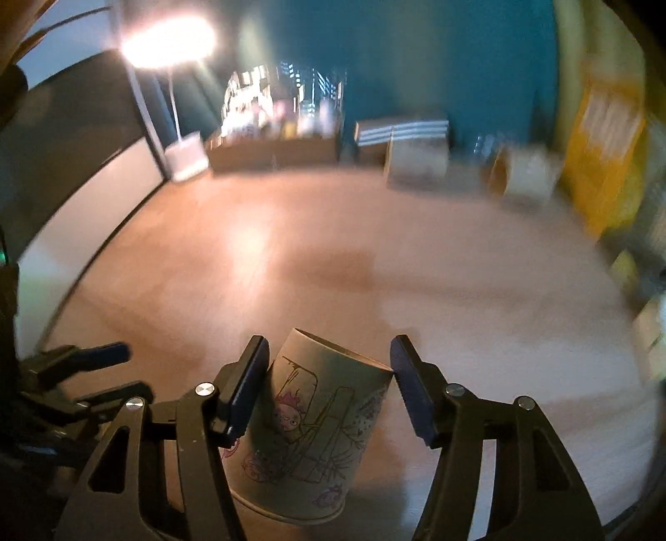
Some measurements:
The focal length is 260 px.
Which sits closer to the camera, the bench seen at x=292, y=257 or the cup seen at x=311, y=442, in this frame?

the cup

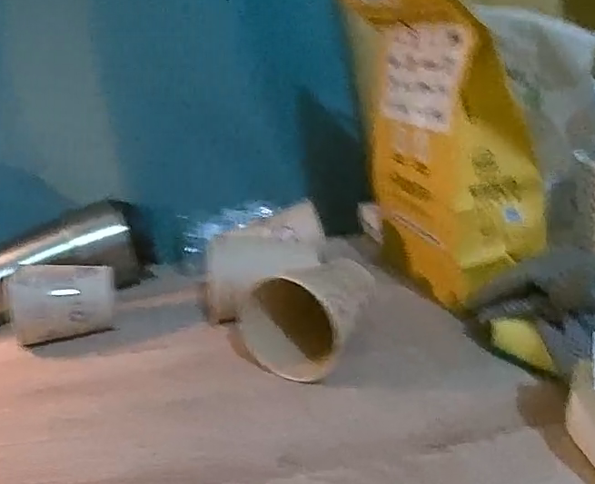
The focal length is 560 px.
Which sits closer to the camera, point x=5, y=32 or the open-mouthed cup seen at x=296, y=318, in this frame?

the open-mouthed cup seen at x=296, y=318

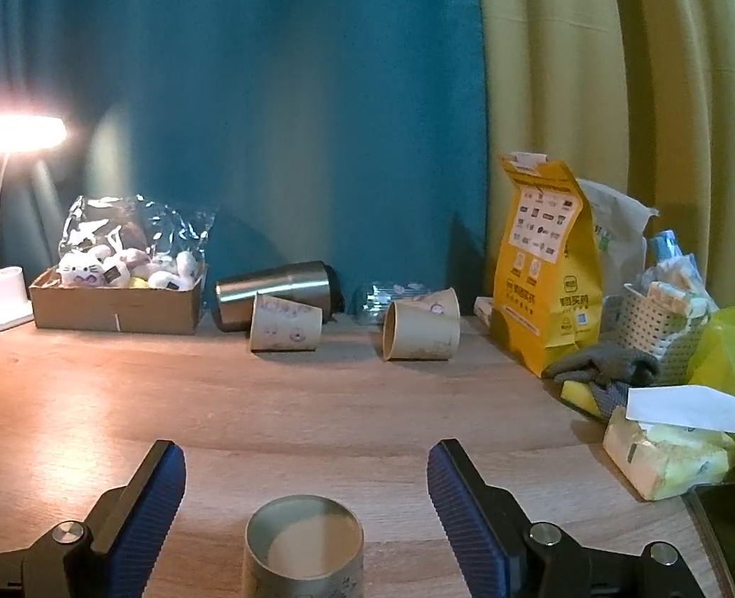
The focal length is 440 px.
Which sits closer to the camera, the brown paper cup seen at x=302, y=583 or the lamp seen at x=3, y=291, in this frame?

the brown paper cup

